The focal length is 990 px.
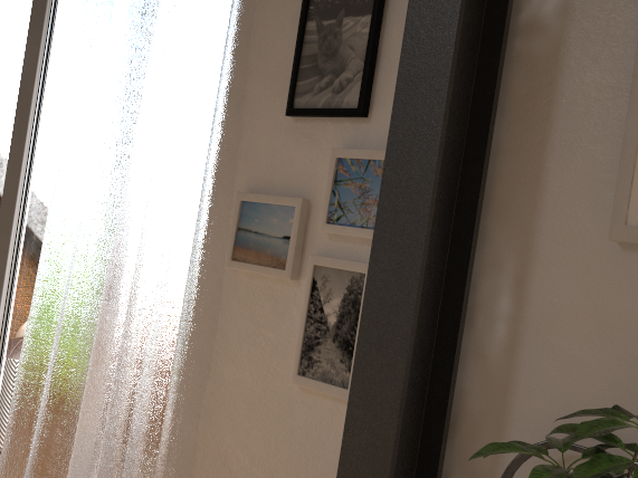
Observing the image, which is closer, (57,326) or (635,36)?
(635,36)

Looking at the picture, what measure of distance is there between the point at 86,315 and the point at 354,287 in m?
0.98

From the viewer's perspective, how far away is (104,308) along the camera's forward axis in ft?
8.71

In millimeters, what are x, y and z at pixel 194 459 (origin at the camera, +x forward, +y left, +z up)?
(2420, 298, -534)

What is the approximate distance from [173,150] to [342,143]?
2.02 ft

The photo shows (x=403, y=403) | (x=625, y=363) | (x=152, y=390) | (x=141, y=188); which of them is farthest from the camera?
(x=141, y=188)

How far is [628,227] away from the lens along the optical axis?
1.57 metres

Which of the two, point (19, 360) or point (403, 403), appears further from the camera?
point (19, 360)

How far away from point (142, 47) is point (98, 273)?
63 cm

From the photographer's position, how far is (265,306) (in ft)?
7.53

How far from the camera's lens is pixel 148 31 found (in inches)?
109

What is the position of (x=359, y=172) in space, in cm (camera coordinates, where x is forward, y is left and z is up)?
(208, -9, 14)

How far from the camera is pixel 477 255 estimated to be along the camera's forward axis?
1833 millimetres

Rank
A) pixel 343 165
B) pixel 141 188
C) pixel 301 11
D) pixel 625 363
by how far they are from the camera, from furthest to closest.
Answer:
pixel 141 188 > pixel 301 11 > pixel 343 165 > pixel 625 363

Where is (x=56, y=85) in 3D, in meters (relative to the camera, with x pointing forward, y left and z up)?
(2.90, 0.74, 0.44)

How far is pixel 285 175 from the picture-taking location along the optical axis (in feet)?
7.53

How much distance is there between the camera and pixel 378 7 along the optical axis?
6.88 ft

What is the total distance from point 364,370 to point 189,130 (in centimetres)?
99

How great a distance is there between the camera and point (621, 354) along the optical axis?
1.58 metres

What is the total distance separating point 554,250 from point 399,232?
0.90 ft

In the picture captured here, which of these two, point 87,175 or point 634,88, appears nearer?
point 634,88

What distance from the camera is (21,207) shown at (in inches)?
114

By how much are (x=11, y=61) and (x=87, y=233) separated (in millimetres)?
1686
